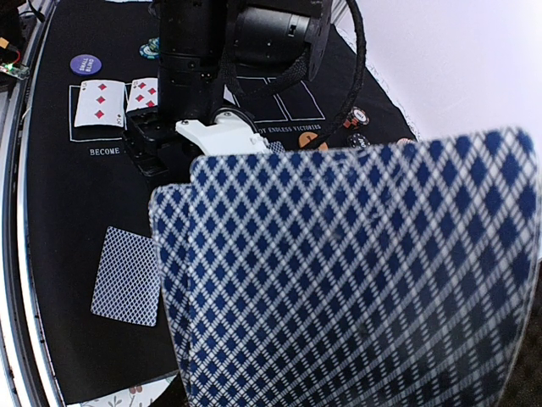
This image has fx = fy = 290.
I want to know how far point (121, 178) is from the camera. ~277 millimetres.
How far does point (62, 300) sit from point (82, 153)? ~155 millimetres.
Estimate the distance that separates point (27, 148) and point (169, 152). ~189 millimetres.
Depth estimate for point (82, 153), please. ~262 millimetres.
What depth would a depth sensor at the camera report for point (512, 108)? ~400 millimetres.
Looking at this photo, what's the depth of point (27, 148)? ~229 millimetres.
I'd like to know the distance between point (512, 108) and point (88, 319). ~707 millimetres.
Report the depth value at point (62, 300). ~192 millimetres.
